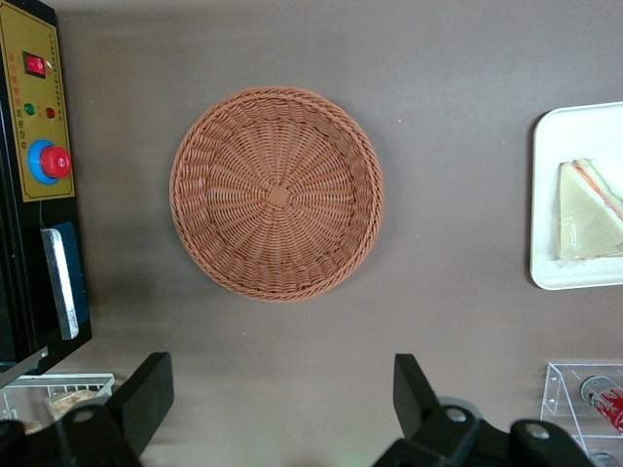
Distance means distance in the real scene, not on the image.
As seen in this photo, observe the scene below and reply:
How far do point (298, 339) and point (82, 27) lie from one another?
1.816 ft

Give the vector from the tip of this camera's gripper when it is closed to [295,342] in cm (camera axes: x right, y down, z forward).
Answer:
(-1.9, 11.9, 45.6)

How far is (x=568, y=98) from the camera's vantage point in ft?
1.694

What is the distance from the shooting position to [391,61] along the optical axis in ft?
1.690

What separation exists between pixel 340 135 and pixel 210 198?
0.210 metres

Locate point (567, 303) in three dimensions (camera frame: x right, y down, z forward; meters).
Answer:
(0.394, 0.100, 0.584)

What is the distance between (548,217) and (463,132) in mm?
178

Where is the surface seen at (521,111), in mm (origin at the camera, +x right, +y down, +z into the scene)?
(289, -178, 523)

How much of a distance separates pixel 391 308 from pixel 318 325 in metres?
0.120

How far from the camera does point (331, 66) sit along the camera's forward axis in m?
0.519

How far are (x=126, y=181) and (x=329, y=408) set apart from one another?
0.495 m

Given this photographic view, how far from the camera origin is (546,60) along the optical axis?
1.662 feet

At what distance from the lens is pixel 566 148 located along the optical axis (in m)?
0.529

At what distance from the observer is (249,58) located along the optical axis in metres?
0.522

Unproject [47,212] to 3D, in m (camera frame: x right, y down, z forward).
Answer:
(-0.355, -0.035, 0.498)

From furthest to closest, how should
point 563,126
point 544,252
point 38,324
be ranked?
point 544,252 > point 563,126 > point 38,324

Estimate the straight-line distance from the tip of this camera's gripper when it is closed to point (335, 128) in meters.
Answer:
0.395

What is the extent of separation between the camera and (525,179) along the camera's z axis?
544 millimetres

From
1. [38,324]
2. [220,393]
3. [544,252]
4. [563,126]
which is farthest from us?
[220,393]

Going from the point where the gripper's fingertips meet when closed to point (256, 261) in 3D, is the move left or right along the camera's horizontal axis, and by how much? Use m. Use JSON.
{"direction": "left", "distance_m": 0.075}

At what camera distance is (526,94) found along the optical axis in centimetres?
51.8

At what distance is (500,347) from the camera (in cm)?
60.7

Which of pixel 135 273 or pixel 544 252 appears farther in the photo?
pixel 135 273

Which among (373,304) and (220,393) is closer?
(373,304)

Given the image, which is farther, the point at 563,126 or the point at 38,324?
the point at 563,126

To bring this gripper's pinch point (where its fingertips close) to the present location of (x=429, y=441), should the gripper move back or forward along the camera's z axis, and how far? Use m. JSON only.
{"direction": "back", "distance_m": 0.070}

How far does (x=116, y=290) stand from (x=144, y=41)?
0.380m
